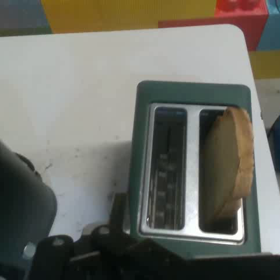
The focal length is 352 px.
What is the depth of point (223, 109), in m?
0.377
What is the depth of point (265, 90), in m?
1.254
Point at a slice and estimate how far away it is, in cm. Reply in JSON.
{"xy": [233, 162], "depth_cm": 31.2}
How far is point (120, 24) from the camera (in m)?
0.952
